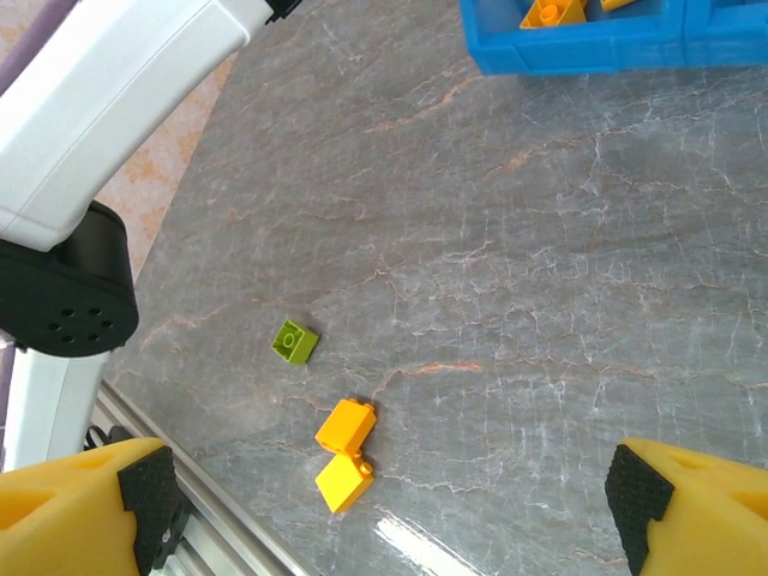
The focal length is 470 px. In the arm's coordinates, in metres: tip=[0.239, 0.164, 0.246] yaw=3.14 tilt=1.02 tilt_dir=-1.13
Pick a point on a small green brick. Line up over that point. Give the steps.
Small green brick: at (294, 342)
Going straight down, the gripper lands at: (623, 480)
Error right in the image ≈ -0.250 m
Error up in the image ≈ 0.122 m
Image right, in the arm's axes = (cos(yaw), sin(yaw)) = (cos(3.14), sin(3.14)) = (-1.000, 0.002)
Image up, in the arm's axes = (-sin(yaw), cos(yaw)) = (-0.002, -1.000)
Move = error right × image right + error up × image up = -0.250 × (-1.000, 0.002) + 0.122 × (-0.002, -1.000) = (0.250, -0.122) m
New position = tip + move = (0.239, 0.164) + (0.250, -0.122) = (0.489, 0.042) m
Distance to move = √(0.250² + (-0.122)²) = 0.278 m
Lined up to begin with (within 0.02 m)? 0.278 ≥ 0.02, so no
